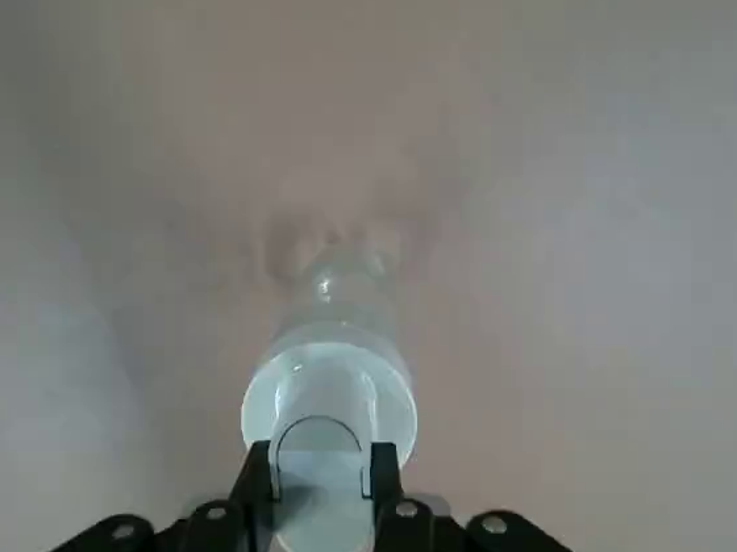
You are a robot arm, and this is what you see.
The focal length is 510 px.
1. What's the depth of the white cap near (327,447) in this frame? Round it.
0.14 m
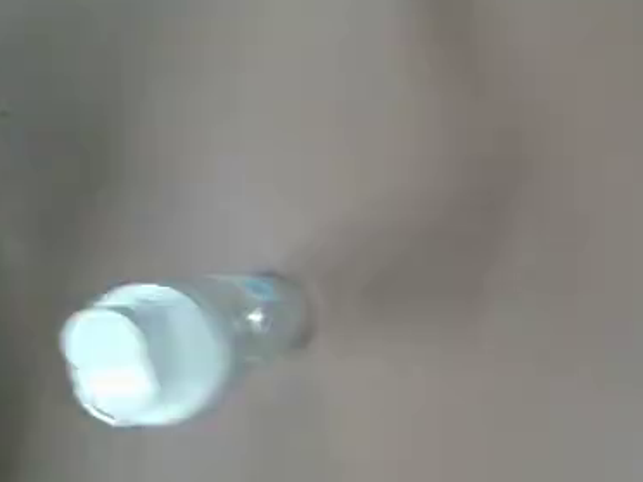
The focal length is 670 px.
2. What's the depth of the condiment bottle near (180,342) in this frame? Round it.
0.32 m
